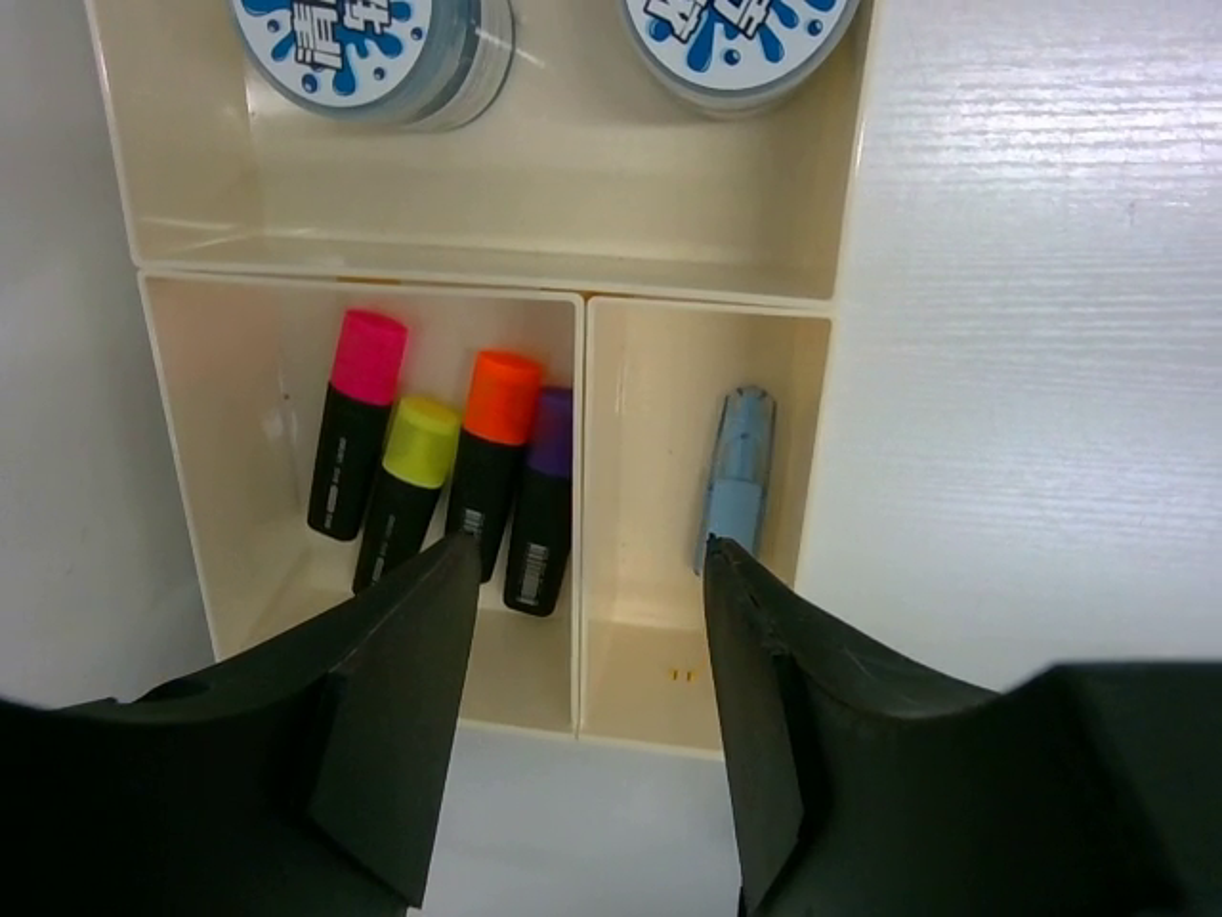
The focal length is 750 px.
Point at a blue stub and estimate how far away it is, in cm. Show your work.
Position in the image: (736, 478)
Endpoints: (709, 477), (768, 485)
Apparent size = √((768 - 709)² + (485 - 477)²) = 60 px
True size ≈ 2.3 cm
Depth = focal length × true size / apparent size = 750 × 2.3 / 60 = 28.7 cm
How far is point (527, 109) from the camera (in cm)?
27.1
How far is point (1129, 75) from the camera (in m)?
0.243
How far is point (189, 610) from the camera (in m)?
0.351
